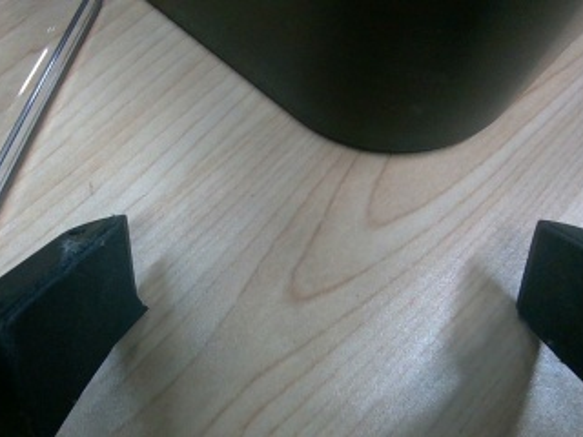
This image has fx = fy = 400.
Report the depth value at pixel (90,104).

About 11.9 cm

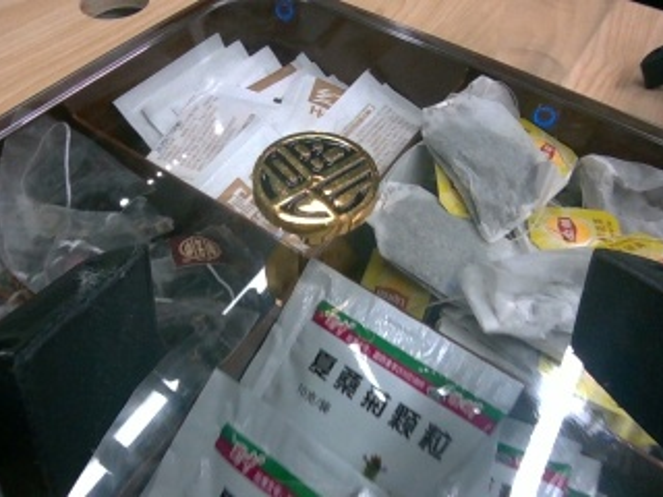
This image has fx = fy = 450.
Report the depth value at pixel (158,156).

About 19.7 cm

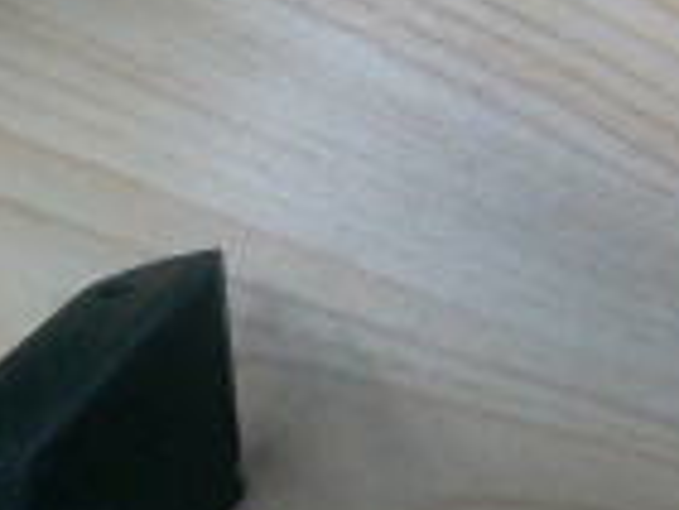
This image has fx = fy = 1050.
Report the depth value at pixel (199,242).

About 11.7 cm

